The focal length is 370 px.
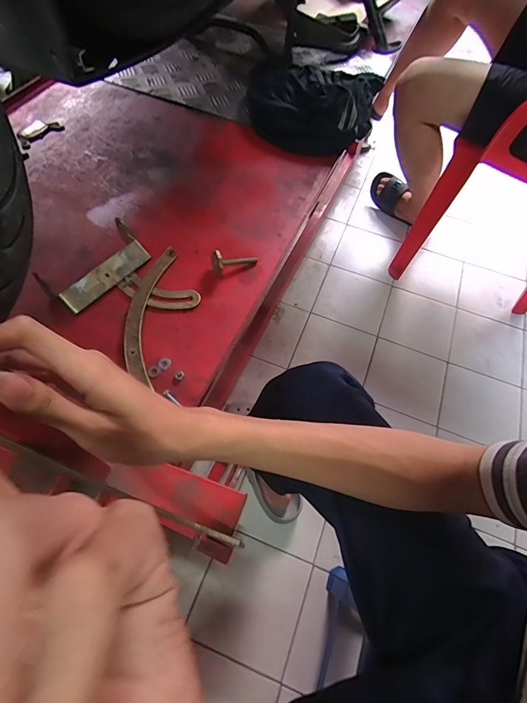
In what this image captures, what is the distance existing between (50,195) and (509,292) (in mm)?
1267

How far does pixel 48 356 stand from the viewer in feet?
0.693

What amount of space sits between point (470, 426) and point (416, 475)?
2.467ft

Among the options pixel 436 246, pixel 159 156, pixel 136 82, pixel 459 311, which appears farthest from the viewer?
pixel 436 246

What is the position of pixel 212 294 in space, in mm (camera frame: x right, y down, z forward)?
(-67, -76, 495)

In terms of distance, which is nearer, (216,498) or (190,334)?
(216,498)

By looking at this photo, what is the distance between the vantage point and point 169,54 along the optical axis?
83.6cm

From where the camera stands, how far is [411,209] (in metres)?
1.231

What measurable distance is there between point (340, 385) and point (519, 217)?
1.290 meters

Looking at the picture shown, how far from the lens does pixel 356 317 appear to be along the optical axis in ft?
3.609

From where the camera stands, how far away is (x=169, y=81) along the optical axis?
0.768 metres

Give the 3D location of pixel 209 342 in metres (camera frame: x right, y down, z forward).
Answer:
(-0.066, -0.011, 0.457)

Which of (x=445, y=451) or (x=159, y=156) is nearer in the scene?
(x=445, y=451)

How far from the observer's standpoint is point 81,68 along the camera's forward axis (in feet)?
1.222

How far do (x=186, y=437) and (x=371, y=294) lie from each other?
3.304ft

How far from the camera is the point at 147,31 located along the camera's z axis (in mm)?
394

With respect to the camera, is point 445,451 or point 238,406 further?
point 238,406

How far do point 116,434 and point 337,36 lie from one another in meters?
1.005

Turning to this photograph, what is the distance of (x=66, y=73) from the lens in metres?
0.385

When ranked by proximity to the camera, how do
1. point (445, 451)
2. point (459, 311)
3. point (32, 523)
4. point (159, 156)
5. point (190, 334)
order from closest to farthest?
point (32, 523), point (445, 451), point (190, 334), point (159, 156), point (459, 311)

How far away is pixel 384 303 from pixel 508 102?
0.537 m

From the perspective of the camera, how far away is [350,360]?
1.030m

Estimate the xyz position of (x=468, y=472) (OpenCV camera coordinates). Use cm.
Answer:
(16.7, 9.8, 30.6)
